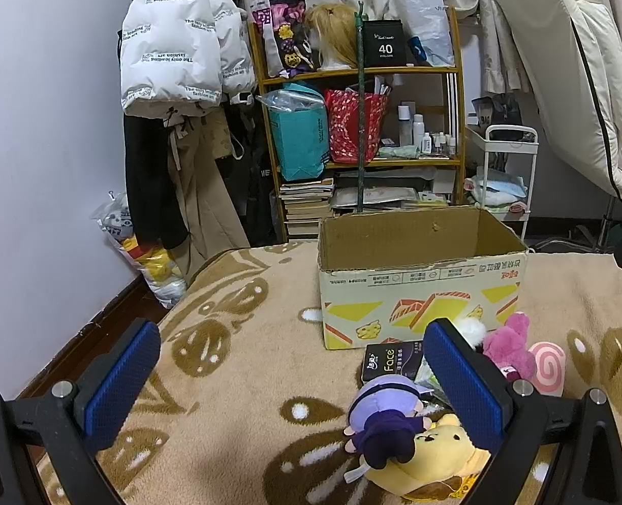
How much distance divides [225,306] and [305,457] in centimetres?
27.3

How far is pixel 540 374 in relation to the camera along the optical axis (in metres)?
0.226

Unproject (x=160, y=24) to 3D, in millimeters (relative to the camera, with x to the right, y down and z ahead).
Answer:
(-384, -588, 583)

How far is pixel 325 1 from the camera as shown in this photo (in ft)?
3.008

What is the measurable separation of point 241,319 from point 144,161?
2.406 ft

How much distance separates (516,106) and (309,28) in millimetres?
746

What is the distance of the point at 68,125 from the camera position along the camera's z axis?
0.778 metres

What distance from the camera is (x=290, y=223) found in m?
1.183

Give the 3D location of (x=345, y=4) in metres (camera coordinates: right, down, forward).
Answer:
(0.152, -0.947, 0.924)

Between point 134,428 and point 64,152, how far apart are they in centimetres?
98.3

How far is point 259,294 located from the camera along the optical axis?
0.475m

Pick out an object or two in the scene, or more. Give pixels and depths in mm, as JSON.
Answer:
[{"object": "purple doll", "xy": [382, 421], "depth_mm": 215}, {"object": "yellow bear", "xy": [434, 462], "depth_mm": 191}, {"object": "black pack", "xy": [391, 363], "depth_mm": 303}]

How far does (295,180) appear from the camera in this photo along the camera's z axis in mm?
1105

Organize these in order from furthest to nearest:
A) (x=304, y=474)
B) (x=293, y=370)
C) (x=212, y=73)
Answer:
(x=212, y=73) > (x=293, y=370) > (x=304, y=474)

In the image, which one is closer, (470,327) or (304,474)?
(304,474)

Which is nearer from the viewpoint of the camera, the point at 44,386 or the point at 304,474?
the point at 304,474

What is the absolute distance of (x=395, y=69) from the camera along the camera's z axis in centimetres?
86.9

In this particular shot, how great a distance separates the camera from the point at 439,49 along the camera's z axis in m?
0.811
